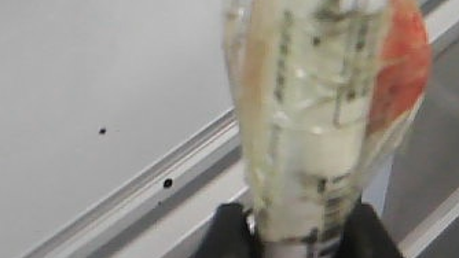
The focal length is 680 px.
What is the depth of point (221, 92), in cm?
24.3
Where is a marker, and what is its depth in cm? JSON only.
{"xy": [329, 76], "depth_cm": 9.5}
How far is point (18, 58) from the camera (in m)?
0.169
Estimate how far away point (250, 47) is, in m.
0.099
